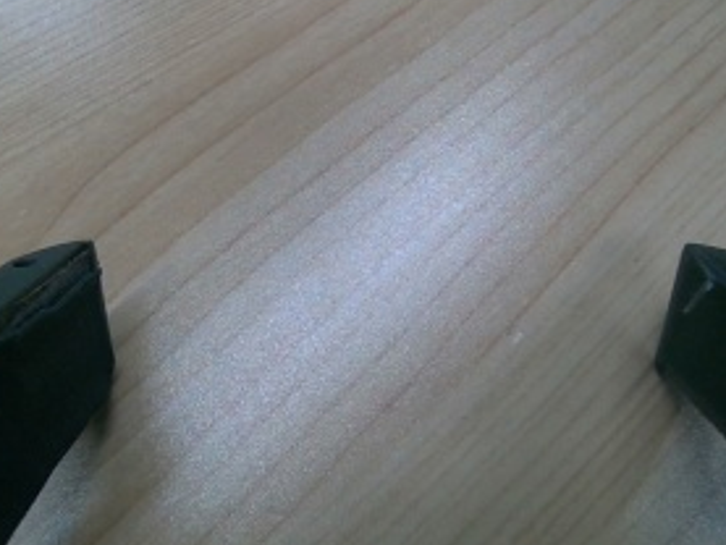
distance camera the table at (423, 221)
About 10.9 centimetres.
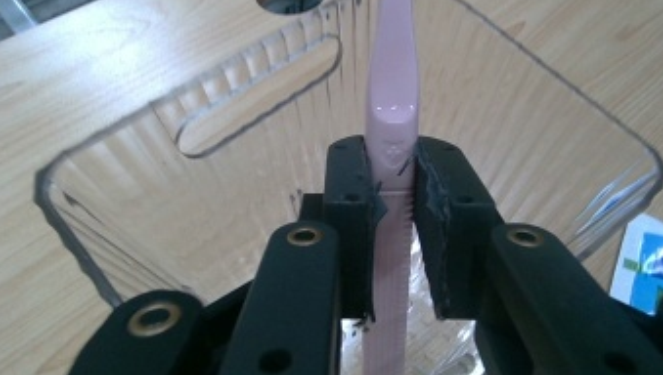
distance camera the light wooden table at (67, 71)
About 26.7 centimetres.
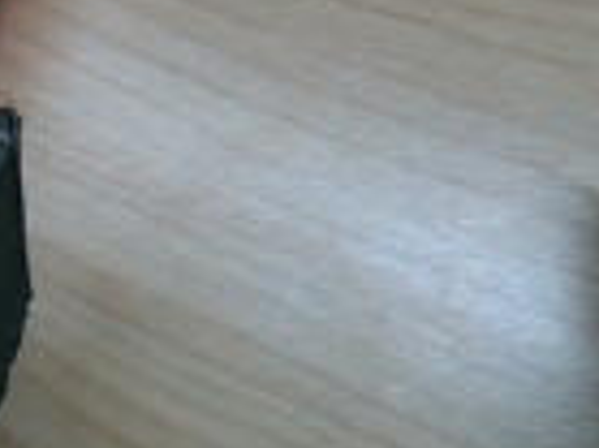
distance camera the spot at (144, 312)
About 11.6 centimetres.
